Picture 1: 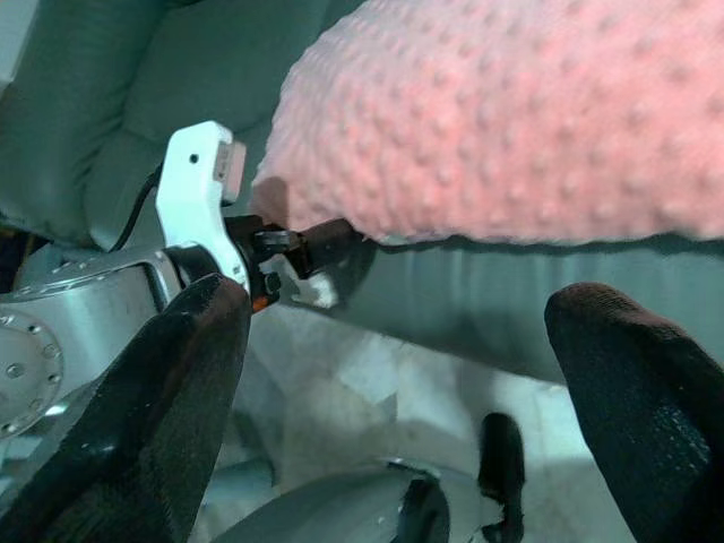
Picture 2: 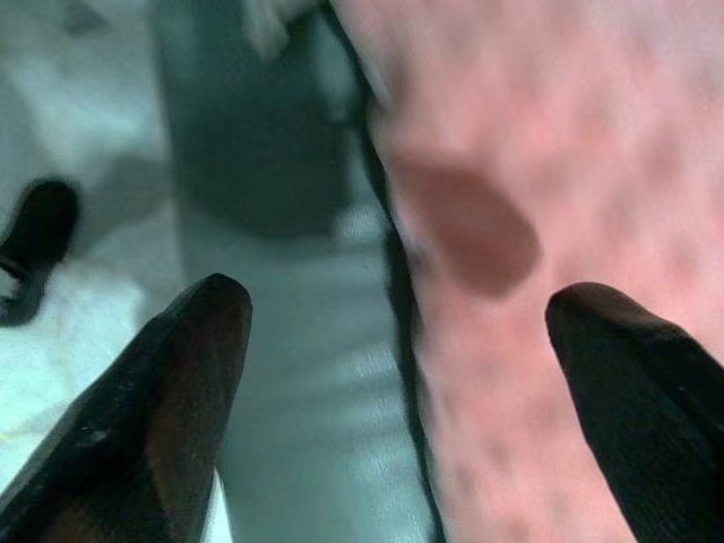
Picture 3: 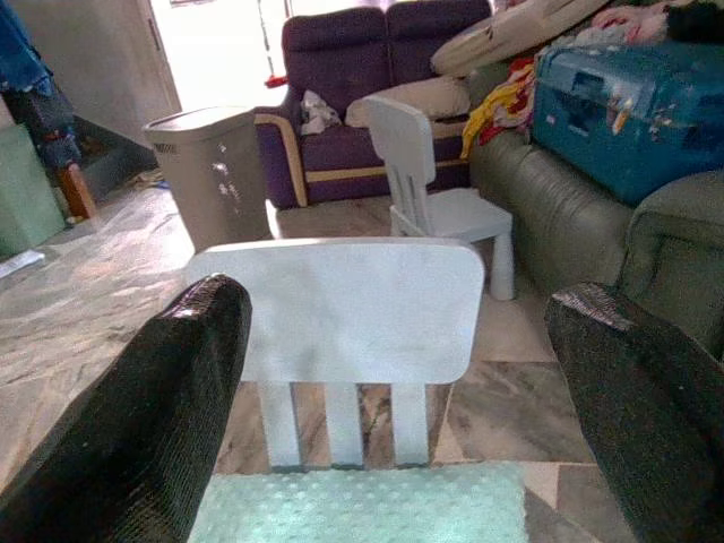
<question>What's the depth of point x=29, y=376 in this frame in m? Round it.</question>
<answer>1.33 m</answer>
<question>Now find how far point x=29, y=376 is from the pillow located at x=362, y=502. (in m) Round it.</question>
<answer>1.27 m</answer>
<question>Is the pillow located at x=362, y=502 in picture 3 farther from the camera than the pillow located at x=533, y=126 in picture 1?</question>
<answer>Yes</answer>
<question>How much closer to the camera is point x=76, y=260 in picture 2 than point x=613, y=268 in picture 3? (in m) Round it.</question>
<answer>0.29 m</answer>
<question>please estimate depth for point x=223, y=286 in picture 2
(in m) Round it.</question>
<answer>0.10 m</answer>
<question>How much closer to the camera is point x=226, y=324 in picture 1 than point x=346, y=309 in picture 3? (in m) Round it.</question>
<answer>0.46 m</answer>
